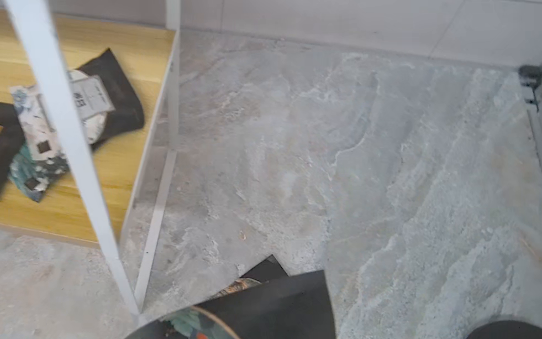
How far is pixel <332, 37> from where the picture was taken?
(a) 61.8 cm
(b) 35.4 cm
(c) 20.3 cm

a

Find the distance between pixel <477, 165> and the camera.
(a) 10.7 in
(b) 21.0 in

b

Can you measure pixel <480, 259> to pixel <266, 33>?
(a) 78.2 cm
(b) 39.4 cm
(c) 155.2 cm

b

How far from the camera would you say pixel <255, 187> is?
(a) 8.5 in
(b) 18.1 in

b

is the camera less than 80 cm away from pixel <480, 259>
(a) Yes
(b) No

a

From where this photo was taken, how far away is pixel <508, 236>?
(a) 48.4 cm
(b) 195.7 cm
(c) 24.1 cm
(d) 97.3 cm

a

